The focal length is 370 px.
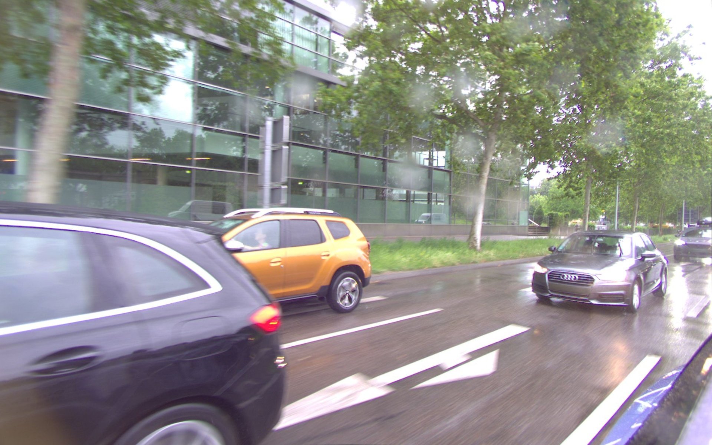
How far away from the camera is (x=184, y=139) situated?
60.6 feet

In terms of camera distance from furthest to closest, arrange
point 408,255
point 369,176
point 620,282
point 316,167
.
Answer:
1. point 369,176
2. point 316,167
3. point 408,255
4. point 620,282

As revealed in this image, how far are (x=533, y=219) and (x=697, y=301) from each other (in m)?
46.2

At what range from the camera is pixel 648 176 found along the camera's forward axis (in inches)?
1371

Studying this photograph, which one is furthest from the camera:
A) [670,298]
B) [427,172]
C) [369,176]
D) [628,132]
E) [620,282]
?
[427,172]

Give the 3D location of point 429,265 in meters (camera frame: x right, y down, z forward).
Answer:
(2.46, 1.43, 11.54)

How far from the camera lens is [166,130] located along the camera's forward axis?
18.7m

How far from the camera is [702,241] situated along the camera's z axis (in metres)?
16.5

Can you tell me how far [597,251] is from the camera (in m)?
7.02

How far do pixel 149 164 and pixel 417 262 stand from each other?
12.4 meters

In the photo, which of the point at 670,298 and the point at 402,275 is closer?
the point at 670,298

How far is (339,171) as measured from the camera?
102 feet

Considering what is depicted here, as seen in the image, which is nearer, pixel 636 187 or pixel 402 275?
pixel 402 275

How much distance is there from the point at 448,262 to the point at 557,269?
5.47m

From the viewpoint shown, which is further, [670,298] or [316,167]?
[316,167]

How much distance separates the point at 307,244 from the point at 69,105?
5.22 meters

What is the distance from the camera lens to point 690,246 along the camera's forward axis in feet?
55.5

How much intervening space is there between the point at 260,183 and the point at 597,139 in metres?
22.2

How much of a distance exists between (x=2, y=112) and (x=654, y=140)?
34007mm

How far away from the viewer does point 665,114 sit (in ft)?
78.0

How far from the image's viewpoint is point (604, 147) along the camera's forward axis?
2196 centimetres

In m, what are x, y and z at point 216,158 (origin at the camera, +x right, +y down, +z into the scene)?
(-10.33, -4.43, 28.22)

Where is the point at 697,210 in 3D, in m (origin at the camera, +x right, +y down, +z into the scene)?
(56.91, -1.31, 60.56)
